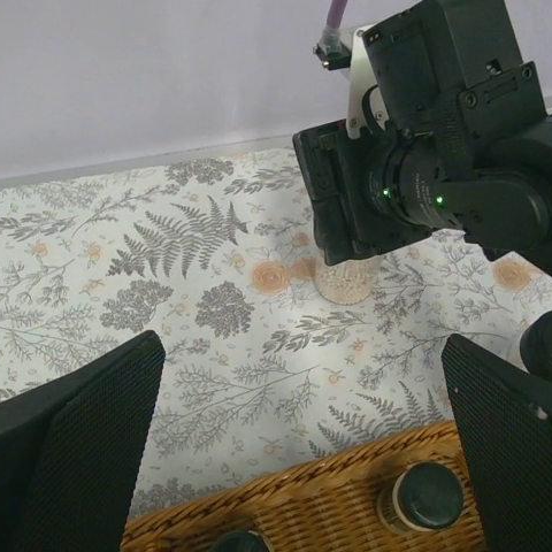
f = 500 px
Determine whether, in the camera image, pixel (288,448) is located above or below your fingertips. In the camera image, pixel (288,448) is below the fingertips.
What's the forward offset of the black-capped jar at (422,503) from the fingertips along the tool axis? The approach-axis offset between the TCP and the black-capped jar at (422,503) is 1.2 centimetres.
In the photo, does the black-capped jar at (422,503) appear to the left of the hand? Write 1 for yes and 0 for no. 0
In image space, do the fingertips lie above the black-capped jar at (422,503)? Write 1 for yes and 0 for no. 1.
